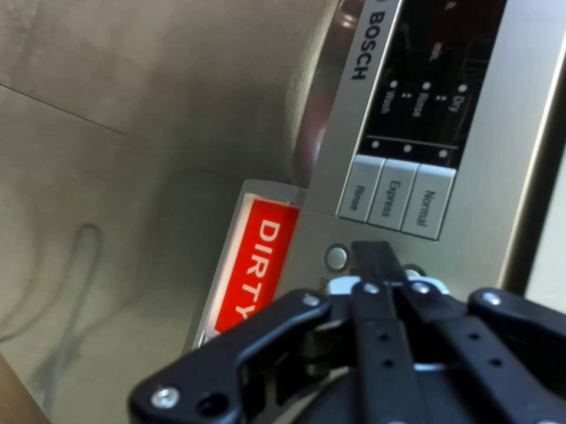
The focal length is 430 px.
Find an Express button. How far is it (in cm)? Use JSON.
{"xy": [394, 194], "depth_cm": 18.5}
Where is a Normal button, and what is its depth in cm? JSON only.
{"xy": [428, 202], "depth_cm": 17.7}
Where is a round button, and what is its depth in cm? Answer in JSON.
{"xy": [336, 258], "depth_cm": 19.4}
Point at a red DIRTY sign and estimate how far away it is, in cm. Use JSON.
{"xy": [263, 254], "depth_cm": 23.1}
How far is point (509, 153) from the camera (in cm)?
16.6
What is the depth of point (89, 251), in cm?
35.9
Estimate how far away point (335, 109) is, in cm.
21.2
